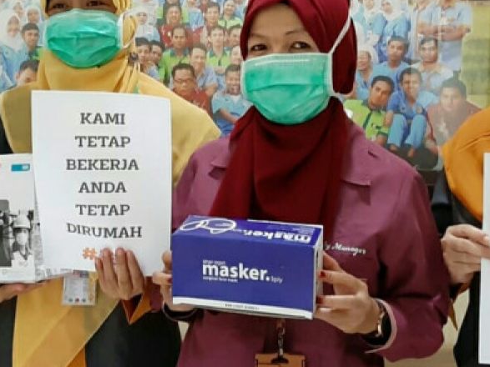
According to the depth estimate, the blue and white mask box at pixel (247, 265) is 1043 mm from the camera.
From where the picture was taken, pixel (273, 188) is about 1177 mm away.
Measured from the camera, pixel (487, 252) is 1114 mm away.
